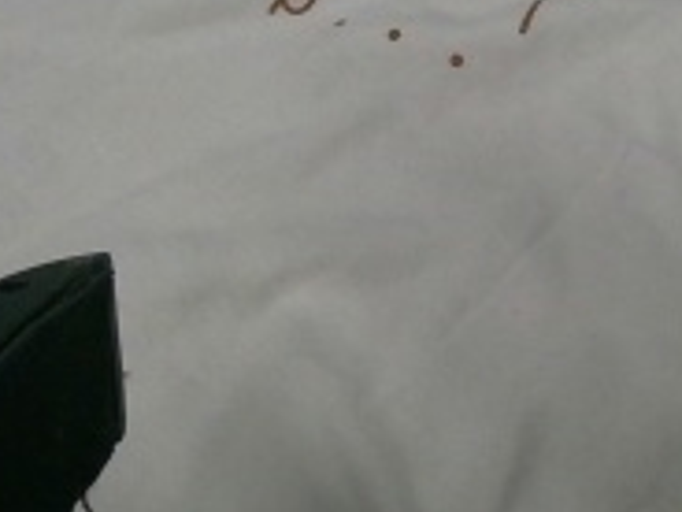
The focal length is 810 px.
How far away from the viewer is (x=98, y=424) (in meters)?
0.086

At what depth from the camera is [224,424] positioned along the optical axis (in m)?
0.130

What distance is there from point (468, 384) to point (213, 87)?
81mm

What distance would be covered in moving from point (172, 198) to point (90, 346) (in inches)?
2.86

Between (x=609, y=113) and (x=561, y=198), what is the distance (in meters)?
0.021

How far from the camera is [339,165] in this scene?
15.0cm

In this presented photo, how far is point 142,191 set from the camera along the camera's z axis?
0.155 m

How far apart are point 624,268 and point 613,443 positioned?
30mm

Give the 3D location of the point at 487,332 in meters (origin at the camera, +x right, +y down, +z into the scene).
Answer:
(0.024, 0.012, 0.128)

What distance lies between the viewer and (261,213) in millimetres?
148

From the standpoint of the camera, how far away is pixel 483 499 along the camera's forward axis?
116mm

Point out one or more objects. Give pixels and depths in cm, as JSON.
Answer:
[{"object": "bodysuit", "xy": [298, 202], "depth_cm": 14.8}]

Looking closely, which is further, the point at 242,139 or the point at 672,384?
the point at 242,139

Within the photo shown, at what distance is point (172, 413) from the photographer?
0.434 ft

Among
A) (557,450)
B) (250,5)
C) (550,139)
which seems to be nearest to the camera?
(557,450)

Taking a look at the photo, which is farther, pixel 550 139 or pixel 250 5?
pixel 250 5

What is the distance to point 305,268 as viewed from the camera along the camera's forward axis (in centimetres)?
14.1

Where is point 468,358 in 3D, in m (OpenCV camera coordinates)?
(0.020, 0.016, 0.127)
